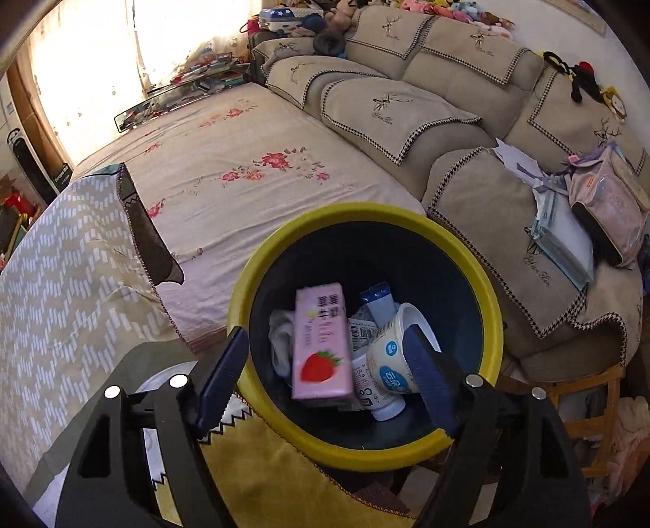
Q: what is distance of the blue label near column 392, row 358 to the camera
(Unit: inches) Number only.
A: 7.7
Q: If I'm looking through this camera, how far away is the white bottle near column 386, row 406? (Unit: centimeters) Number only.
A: 22.9
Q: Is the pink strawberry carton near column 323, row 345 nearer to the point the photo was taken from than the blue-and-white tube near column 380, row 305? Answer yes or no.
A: yes
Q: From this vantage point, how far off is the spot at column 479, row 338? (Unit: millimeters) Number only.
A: 193
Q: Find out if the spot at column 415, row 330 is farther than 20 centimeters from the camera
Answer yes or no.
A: no
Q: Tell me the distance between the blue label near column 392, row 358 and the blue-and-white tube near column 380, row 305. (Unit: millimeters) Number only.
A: 130
